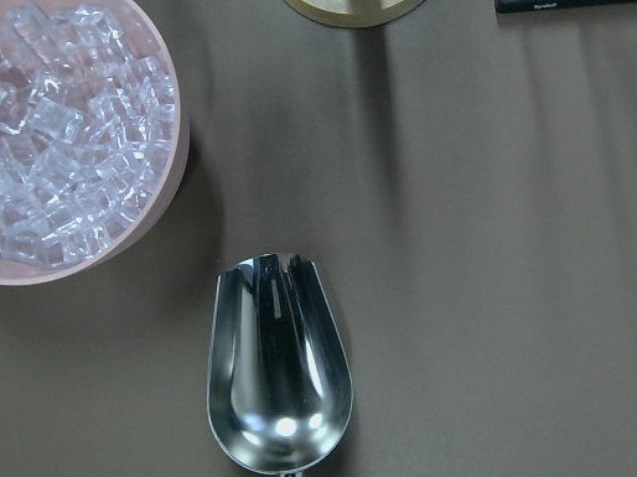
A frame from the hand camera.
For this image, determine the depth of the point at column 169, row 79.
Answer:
38 cm.
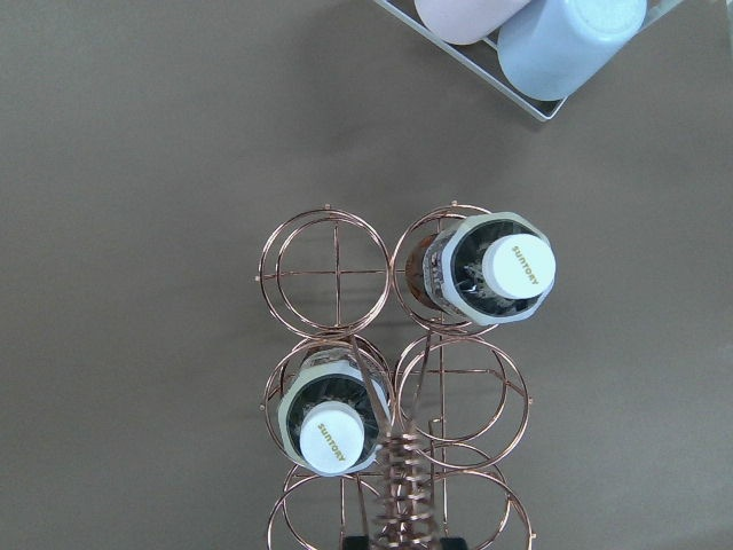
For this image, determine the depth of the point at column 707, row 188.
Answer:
50 cm.
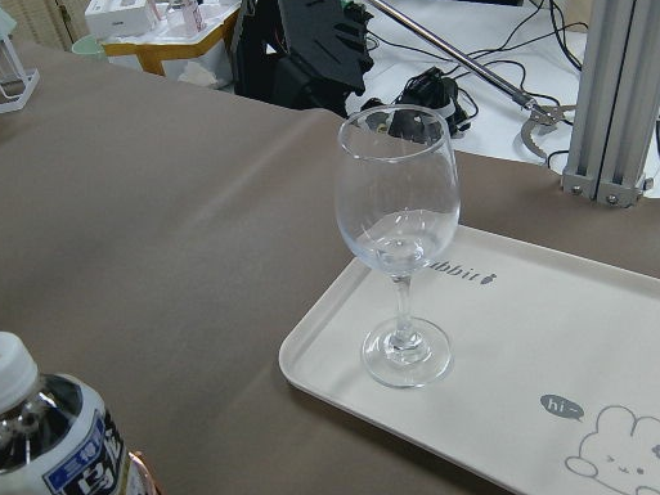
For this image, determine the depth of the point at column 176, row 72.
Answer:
109 cm.
